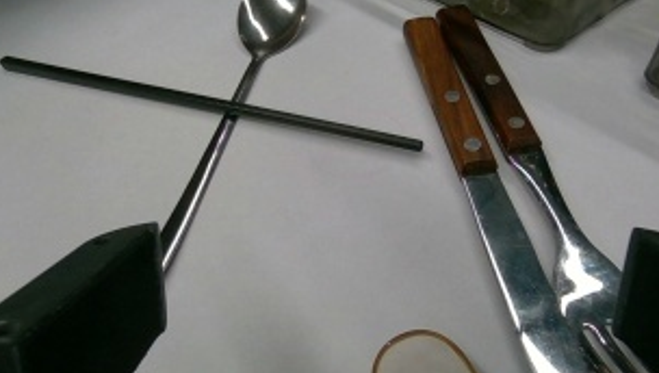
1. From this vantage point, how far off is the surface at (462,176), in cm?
It's 16.4 cm away.
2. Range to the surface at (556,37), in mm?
I'd say 204 mm.
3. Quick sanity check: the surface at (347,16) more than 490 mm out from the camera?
no
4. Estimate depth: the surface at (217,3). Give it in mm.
Approximately 284 mm.
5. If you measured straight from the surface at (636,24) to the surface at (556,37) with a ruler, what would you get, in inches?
Just about 1.7 in.
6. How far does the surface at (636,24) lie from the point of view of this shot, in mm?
Maybe 214 mm.
